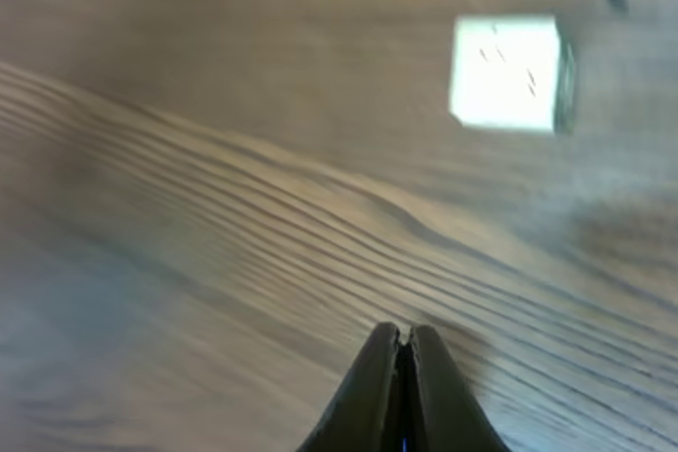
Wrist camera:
Q: For this frame, decide whether the end effector is aligned with the white cube @ (511,72) to within 2cm.
1: Yes
2: No
A: 2
Q: Tell me the along-axis distance from the gripper's tips to the white cube @ (511,72).
1: 9.9cm
2: 4.6cm
3: 21.5cm
4: 46.6cm
A: 1
